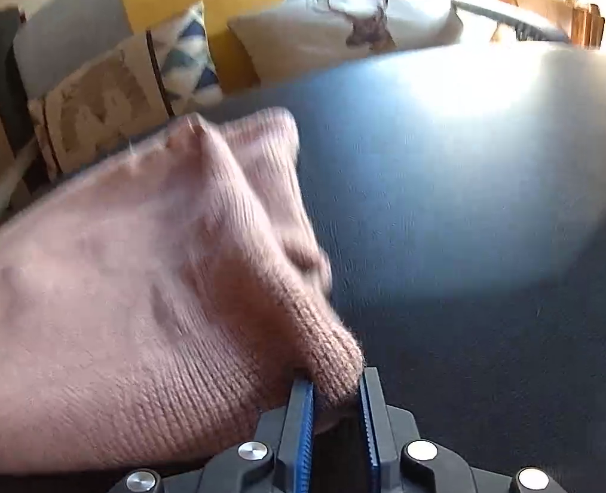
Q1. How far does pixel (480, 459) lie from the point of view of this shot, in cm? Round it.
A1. 10 cm

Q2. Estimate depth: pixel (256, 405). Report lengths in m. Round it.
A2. 0.11 m

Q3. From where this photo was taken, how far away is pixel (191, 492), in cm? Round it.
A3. 6 cm

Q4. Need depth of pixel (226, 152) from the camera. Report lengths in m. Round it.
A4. 0.20 m

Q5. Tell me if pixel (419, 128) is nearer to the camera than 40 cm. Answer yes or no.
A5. Yes

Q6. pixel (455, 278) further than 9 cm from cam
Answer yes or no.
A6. Yes

